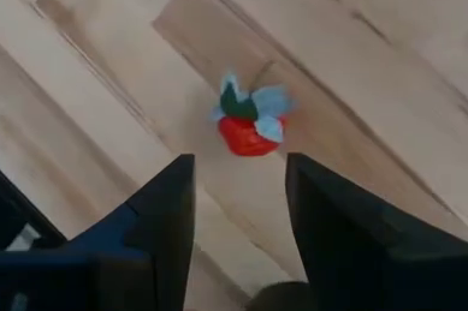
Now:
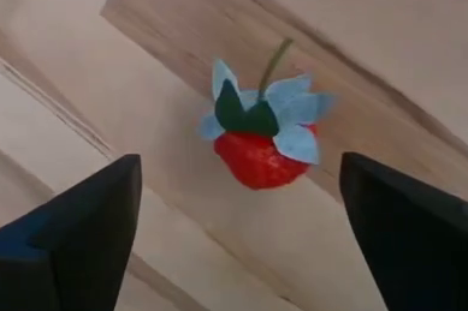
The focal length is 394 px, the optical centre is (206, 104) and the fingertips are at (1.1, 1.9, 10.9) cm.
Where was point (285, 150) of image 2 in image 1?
[261, 132]
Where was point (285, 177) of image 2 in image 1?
[260, 150]
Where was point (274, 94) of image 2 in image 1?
[259, 95]
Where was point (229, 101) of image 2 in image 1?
[229, 96]
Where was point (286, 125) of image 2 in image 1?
[263, 115]
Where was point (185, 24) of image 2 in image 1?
[207, 39]
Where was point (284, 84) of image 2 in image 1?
[267, 90]
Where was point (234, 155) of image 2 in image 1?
[228, 132]
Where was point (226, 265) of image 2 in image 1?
[216, 215]
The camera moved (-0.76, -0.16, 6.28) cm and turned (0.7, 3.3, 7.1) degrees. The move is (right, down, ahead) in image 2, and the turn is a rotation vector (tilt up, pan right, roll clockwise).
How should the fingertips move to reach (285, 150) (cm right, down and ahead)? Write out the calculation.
Match in image 1: (261, 132)
Lens distortion: small
Without the rotation = (261, 132) rotated by (-0.7, -3.3, -7.1) degrees = (241, 131)
Parallax in x = 241 - 285 = -44 px
Pixels from centre = 241 - 206 = 35 px
Depth = (focal length * move right - pixels from centre * move ahead) / parallax = (394 * (-0.76) - 35 * 6.28) / (-44) = (-299.44 - 219.8) / (-44) = -519.24 / (-44) = 11.8 cm
Right of the camera = (x - centre x) * depth / focal length = (285 - 206) * 11.8 / 394 = 2.4 cm
Down from the camera = (y - centre y) * depth / focal length = (150 - 104) * 11.8 / 394 = 1.4 cm
Offset = (right, down, depth) - fingertips = (2.4, 1.4, 11.8) - (1.1, 1.9, 10.9) = (1.3, -0.5, 0.9) cm
Would closing now pinch that exact spot? maybe
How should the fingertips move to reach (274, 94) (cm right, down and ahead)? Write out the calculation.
Match in image 1: (259, 95)
Lens distortion: small
Without the rotation = (259, 95) rotated by (-0.7, -3.3, -7.1) degrees = (235, 95)
Parallax in x = 235 - 274 = -39 px
Pixels from centre = 235 - 206 = 29 px
Depth = (focal length * move right - pixels from centre * move ahead) / parallax = (394 * (-0.76) - 29 * 6.28) / (-39) = (-299.44 - 182.12) / (-39) = -481.56 / (-39) = 12.3 cm
Right of the camera = (x - centre x) * depth / focal length = (274 - 206) * 12.3 / 394 = 2.1 cm
Down from the camera = (y - centre y) * depth / focal length = (94 - 104) * 12.3 / 394 = -0.3 cm
Offset = (right, down, depth) - fingertips = (2.1, -0.3, 12.3) - (1.1, 1.9, 10.9) = (1.0, -2.2, 1.4) cm
Would closing now pinch that exact spot? no
